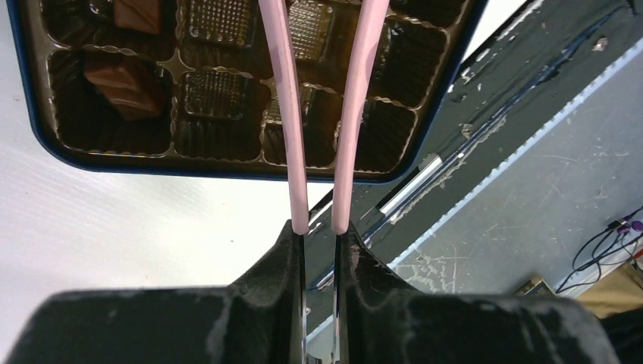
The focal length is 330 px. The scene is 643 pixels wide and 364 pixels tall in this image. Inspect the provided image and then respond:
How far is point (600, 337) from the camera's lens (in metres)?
0.032

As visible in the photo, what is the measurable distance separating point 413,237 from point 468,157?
9.5cm

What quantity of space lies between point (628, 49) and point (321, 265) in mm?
355

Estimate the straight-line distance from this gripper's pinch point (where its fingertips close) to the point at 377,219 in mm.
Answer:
158

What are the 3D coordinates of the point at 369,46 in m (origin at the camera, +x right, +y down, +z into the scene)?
(0.011, -0.036, 0.085)

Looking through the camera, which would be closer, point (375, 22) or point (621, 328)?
point (375, 22)

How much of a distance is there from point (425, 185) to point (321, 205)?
0.097 meters

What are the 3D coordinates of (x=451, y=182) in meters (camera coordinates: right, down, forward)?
(0.116, -0.001, 0.304)

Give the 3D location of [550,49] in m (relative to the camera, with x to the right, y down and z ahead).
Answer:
(0.179, -0.107, 0.259)

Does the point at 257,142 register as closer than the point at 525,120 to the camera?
Yes

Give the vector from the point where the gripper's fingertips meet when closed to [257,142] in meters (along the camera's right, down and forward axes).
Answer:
(-0.035, -0.040, 0.024)

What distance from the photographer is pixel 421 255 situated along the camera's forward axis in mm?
353

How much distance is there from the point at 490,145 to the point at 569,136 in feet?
0.333

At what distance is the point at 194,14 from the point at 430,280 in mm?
354

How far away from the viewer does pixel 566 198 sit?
389 mm

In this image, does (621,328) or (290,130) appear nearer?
(290,130)

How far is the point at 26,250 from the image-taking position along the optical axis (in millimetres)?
207

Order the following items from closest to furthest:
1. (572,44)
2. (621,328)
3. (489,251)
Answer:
1. (572,44)
2. (489,251)
3. (621,328)

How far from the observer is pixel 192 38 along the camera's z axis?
167 mm

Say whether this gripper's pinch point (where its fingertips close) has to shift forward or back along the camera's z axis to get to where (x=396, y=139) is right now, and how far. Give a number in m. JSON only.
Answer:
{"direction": "forward", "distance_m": 0.054}

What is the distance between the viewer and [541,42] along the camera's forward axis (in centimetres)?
25.3

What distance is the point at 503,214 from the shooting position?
0.362 metres

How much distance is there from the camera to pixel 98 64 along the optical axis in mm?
142

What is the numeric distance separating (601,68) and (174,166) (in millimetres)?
356

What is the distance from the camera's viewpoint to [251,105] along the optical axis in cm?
18.9

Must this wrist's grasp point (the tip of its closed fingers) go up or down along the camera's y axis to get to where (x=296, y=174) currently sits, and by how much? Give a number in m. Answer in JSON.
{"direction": "up", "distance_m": 0.022}

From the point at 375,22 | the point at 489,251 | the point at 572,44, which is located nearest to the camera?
the point at 375,22
